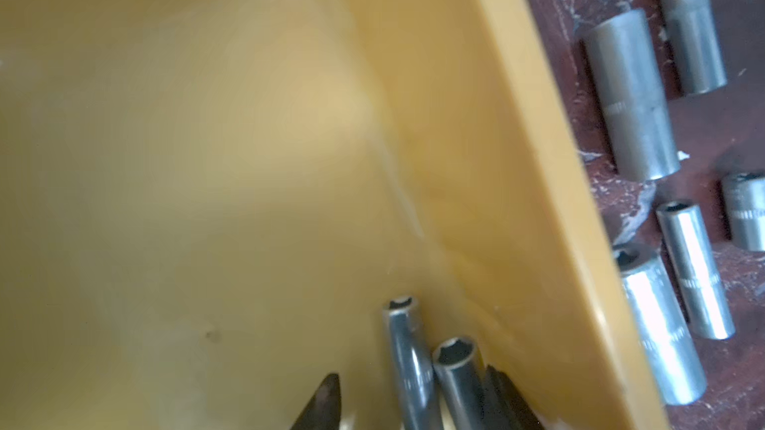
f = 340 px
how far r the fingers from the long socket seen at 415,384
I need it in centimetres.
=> 0.2 cm.
